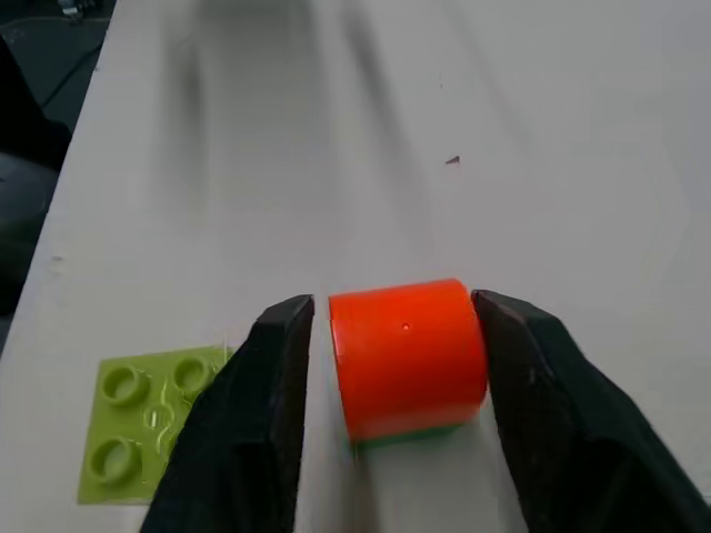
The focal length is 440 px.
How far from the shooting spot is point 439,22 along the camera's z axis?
0.743 feet

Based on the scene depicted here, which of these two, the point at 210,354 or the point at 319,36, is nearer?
the point at 210,354

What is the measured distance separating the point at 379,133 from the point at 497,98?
5.7cm

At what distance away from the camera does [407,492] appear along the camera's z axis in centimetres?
11.6

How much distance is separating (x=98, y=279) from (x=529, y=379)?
0.498ft

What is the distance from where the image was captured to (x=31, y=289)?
0.157 meters

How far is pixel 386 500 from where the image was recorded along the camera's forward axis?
11.5 cm

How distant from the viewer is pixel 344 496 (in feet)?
0.380

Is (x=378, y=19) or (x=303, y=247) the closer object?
(x=303, y=247)

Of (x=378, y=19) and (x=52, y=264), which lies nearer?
(x=52, y=264)

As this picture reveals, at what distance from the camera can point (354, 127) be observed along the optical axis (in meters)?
0.192

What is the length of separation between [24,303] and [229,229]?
76 mm

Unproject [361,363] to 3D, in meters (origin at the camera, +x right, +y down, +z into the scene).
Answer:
(0.002, 0.020, 0.093)

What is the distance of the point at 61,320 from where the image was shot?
0.501ft

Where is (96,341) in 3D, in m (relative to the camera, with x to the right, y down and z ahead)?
(-0.088, 0.025, 0.149)

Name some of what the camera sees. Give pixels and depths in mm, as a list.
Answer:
- orange block [408,354]: 92 mm

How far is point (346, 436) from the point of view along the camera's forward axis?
0.401 ft

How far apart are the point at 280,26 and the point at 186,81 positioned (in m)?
0.060
